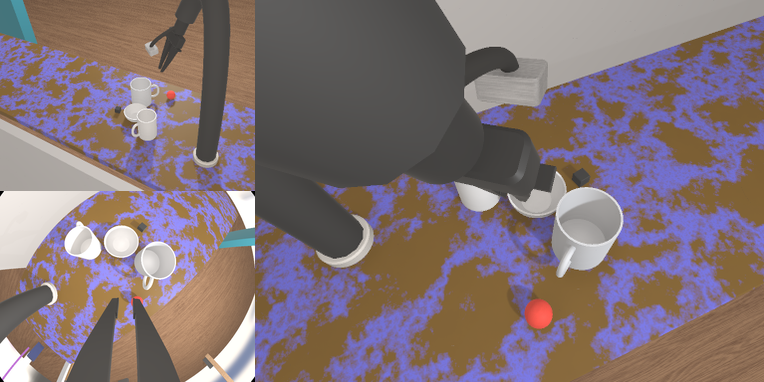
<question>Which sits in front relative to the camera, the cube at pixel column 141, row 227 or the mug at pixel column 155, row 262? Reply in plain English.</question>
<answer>Comparing how far the cube at pixel column 141, row 227 and the mug at pixel column 155, row 262 are from the camera, the nearer is the cube.</answer>
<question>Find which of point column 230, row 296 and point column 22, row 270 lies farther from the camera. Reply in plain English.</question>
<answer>Between point column 230, row 296 and point column 22, row 270, the more distant from the lens is point column 230, row 296.</answer>
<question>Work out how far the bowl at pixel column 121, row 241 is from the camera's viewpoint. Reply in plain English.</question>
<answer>The bowl at pixel column 121, row 241 appears at a camera distance of 289 mm.</answer>
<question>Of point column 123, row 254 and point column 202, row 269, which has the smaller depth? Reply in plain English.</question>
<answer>Weighing point column 123, row 254 against point column 202, row 269 for camera distance, the nearer is point column 123, row 254.</answer>
